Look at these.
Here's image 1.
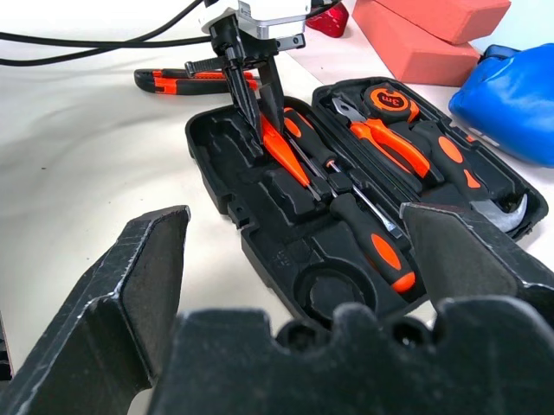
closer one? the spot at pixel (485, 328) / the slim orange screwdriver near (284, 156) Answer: spot at pixel (485, 328)
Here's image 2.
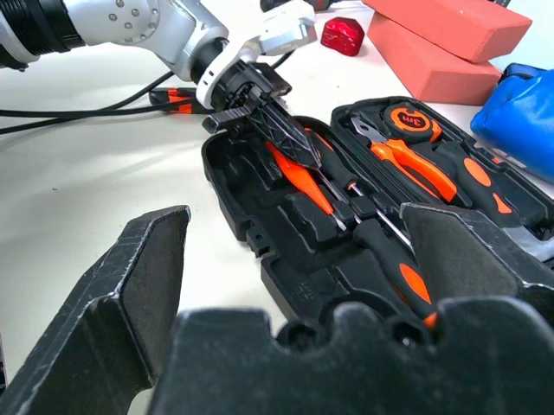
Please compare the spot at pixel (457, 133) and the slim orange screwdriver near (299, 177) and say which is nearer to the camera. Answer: slim orange screwdriver near (299, 177)
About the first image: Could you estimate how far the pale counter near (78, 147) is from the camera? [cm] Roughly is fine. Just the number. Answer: 30
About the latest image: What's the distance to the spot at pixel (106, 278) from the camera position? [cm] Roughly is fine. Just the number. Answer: 6
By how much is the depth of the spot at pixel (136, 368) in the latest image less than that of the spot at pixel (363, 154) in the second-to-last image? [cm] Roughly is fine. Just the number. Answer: 26
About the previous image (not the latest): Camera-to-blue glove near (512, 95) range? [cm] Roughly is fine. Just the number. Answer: 35
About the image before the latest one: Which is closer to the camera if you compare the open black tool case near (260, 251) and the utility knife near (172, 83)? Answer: open black tool case
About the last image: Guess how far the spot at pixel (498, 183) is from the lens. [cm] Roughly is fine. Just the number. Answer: 32
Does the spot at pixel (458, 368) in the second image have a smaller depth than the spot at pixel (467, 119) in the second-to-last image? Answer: Yes.
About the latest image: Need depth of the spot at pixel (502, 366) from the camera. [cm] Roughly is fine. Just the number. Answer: 4
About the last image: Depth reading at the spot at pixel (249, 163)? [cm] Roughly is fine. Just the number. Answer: 31
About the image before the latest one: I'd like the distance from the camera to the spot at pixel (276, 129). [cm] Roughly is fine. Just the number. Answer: 32
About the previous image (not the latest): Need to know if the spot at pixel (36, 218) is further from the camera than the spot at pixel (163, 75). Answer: No.
